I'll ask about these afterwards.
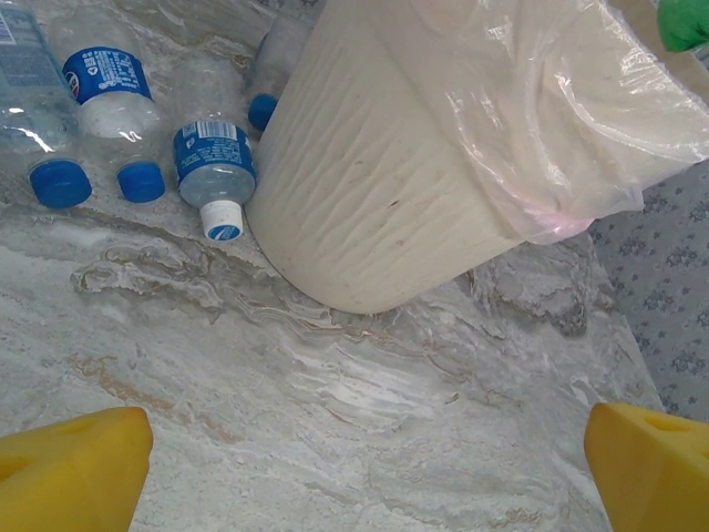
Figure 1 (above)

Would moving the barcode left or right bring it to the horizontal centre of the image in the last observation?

Right.

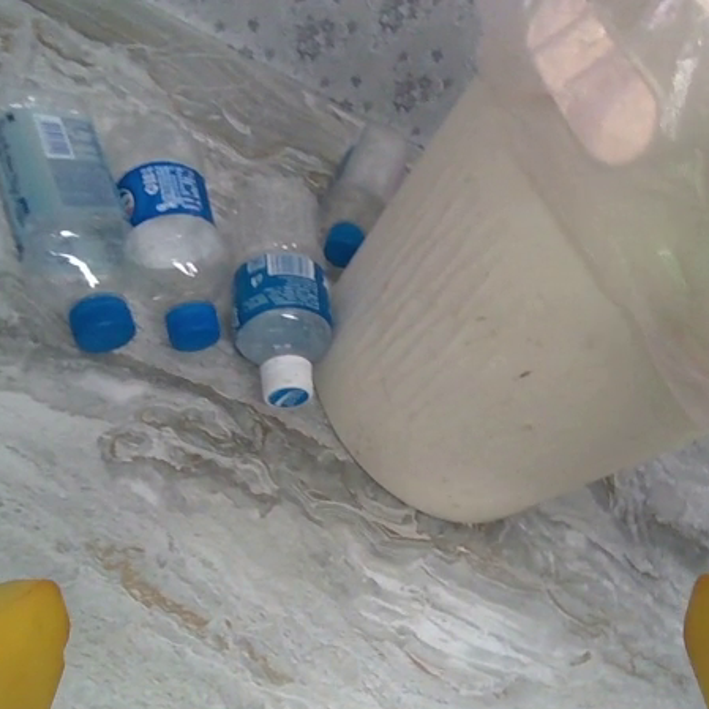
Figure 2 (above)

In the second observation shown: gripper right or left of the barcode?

Right.

